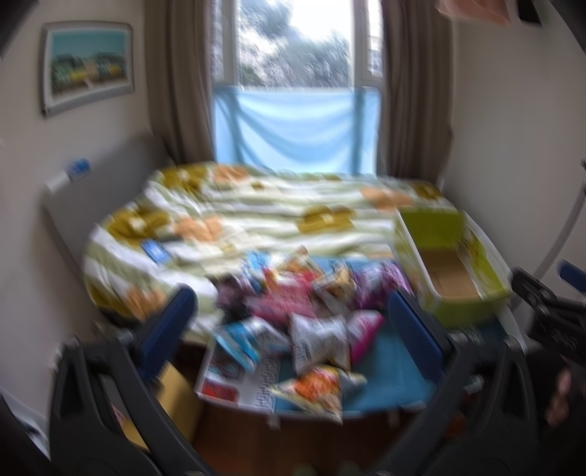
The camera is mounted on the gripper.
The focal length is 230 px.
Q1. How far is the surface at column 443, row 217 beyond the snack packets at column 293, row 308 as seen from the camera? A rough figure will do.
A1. My estimate is 14 cm.

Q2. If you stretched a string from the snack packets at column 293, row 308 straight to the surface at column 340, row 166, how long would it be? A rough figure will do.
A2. approx 141 cm

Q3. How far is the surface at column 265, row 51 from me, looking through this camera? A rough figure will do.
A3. 120 cm or so.

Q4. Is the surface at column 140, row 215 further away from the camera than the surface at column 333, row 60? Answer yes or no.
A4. no

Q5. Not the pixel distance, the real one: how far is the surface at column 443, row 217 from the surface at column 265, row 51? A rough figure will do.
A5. Close to 148 cm.

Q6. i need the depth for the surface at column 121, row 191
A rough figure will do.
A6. About 94 cm.

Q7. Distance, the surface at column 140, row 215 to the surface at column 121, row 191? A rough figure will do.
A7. My estimate is 25 cm.

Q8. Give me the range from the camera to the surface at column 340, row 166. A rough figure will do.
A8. Somewhere near 162 cm.

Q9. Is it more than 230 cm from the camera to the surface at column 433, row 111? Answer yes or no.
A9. no

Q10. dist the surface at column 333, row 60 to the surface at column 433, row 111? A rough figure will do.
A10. It comes to 77 cm.

